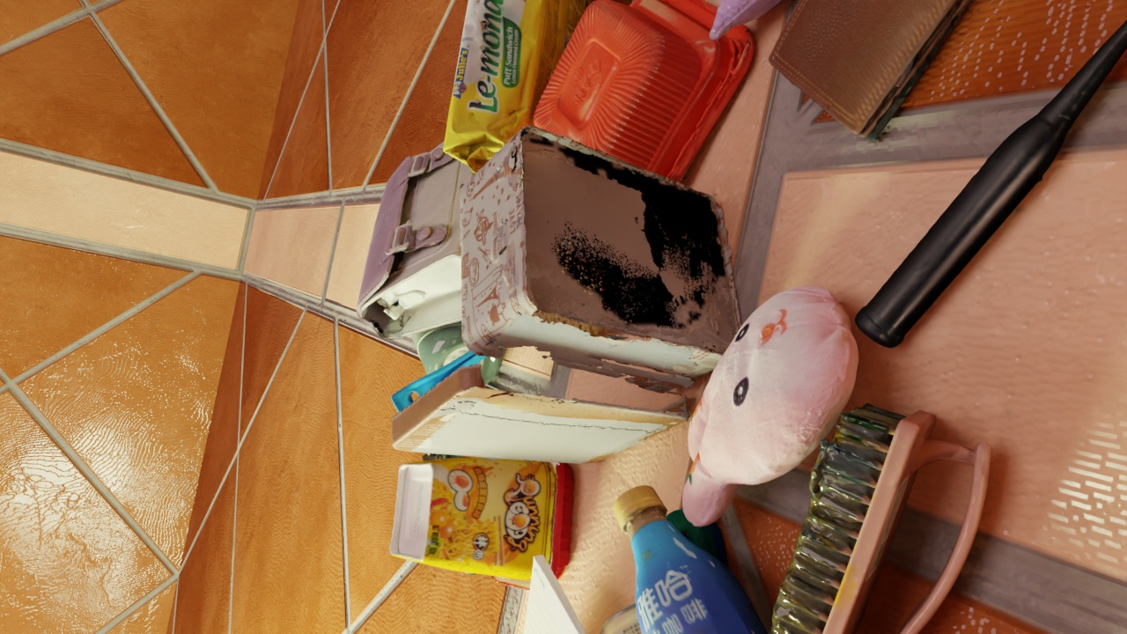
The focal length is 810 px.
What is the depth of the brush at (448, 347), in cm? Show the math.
Edge pixels: (391, 395), (563, 395)
Actual span across the view ≈ 14.8 cm
Span in pixels = 563 − 391 = 172 px
Depth = focal length × actual span ÷ span in pixels = 810 × 14.8 ÷ 172 = 69.7 cm
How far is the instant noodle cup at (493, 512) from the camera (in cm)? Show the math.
Edge pixels: (393, 520), (571, 520)
Actual span across the view ≈ 14.8 cm
Span in pixels = 571 − 393 = 178 px
Depth = focal length × actual span ÷ span in pixels = 810 × 14.8 ÷ 178 = 67.3 cm
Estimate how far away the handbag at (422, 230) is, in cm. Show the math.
Edge pixels: (425, 151), (410, 337)
Actual span across the view ≈ 18.7 cm
Span in pixels = √((425 − 410)² + (337 − 151)²) = 187 px
Depth = focal length × actual span ÷ span in pixels = 810 × 18.7 ÷ 187 = 81.0 cm
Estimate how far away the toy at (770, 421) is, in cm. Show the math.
Edge pixels: (835, 298), (692, 524)
Actual span across the view ≈ 15.4 cm
Span in pixels = √((835 − 692)² + (524 − 298)²) = 267 px
Depth = focal length × actual span ÷ span in pixels = 810 × 15.4 ÷ 267 = 46.7 cm
